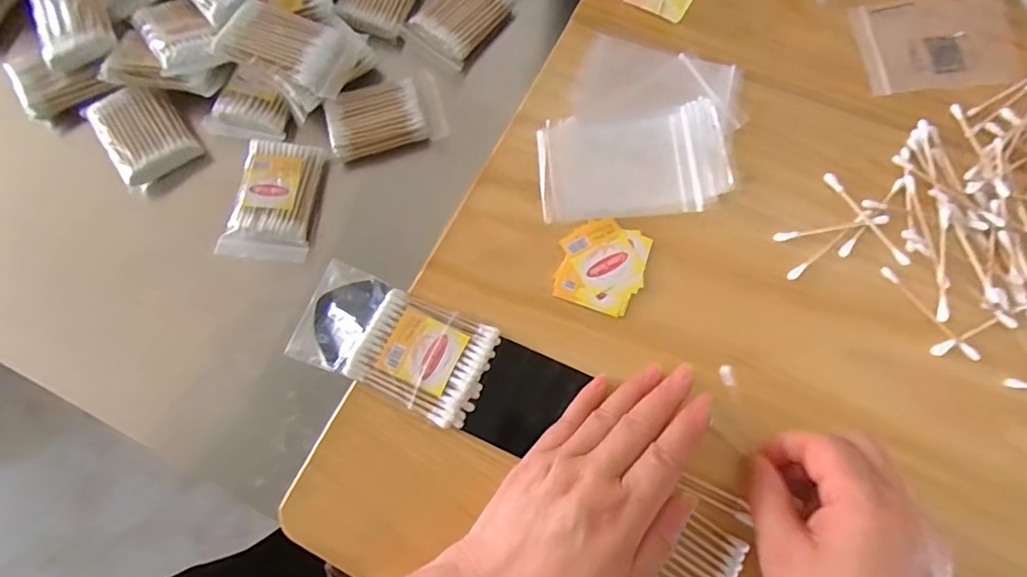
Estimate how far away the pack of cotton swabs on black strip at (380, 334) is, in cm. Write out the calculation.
Opposite edges: (307, 307), (481, 390)
Real size: about 11.7 cm
Size in the image = sqrt((481 - 307)^2 + (390 - 307)^2) = 193 px
Focal length: about 520 px
Depth = focal length * real size / size in the image = 520 * 11.7 / 193 = 31.5 cm
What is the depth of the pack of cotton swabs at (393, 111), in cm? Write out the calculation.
Opposite edges: (328, 132), (441, 102)
Real size: about 9.3 cm
Size in the image = sqrt((441 - 328)^2 + (132 - 102)^2) = 117 px
Depth = focal length * real size / size in the image = 520 * 9.3 / 117 = 41.3 cm
